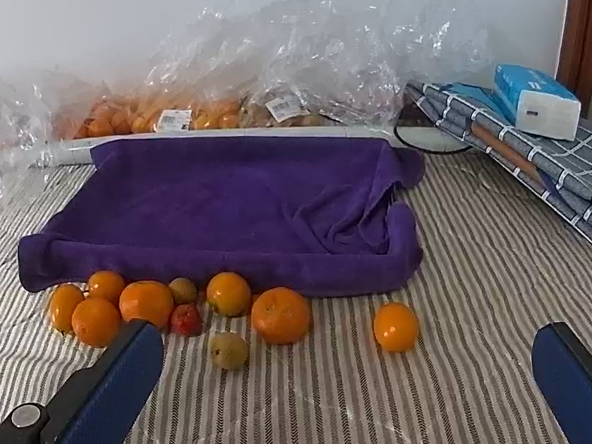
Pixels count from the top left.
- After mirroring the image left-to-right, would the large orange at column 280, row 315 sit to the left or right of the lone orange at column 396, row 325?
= right
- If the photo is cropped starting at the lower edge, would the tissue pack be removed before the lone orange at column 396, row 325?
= no
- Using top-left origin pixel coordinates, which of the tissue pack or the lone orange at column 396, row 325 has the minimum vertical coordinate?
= the tissue pack
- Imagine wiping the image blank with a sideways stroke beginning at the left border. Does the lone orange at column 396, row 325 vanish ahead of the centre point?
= no
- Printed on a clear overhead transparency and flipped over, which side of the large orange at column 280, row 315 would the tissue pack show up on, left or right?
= left
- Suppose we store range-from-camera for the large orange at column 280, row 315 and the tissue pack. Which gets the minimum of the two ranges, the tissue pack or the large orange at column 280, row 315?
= the large orange
